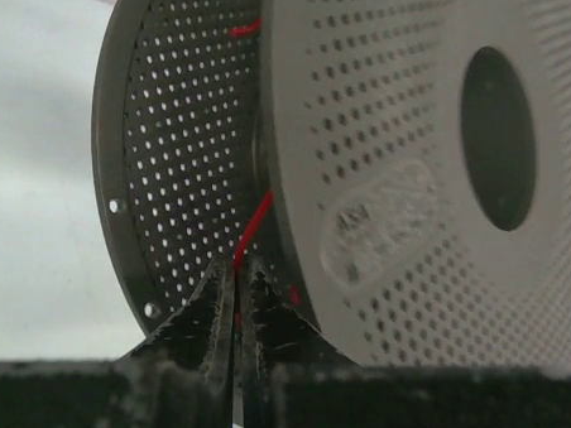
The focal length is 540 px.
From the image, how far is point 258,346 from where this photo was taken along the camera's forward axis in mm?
85

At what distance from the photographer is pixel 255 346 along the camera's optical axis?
0.085m

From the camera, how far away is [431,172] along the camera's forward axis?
0.138 m

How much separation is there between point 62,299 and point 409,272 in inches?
14.74

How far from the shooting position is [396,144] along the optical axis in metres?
0.130

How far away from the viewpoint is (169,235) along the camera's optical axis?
0.153m

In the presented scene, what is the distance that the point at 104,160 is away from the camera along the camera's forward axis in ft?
0.475

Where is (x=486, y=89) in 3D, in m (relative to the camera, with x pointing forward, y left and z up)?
(0.181, -0.065, 0.041)

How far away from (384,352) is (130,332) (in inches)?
15.55

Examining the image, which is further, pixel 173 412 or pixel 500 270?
pixel 500 270

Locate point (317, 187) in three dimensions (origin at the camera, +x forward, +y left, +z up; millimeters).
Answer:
(110, -6, 5)

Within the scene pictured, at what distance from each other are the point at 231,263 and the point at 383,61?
62 millimetres

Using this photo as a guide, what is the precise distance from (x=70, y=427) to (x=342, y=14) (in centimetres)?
11.1

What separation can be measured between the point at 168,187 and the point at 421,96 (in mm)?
73

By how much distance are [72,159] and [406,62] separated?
432 millimetres

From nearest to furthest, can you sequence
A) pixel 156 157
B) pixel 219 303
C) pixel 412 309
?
pixel 219 303 → pixel 412 309 → pixel 156 157

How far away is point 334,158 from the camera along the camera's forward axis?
114mm

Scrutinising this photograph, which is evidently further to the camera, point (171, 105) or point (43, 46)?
point (43, 46)

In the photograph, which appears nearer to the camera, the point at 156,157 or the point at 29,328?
the point at 156,157

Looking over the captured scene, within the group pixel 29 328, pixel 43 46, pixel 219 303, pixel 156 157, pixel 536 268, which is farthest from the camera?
pixel 43 46

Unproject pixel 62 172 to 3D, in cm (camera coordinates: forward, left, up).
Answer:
(48.3, 20.6, 3.8)

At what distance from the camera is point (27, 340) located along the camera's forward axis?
395 millimetres

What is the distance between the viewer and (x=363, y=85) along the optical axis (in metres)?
0.124
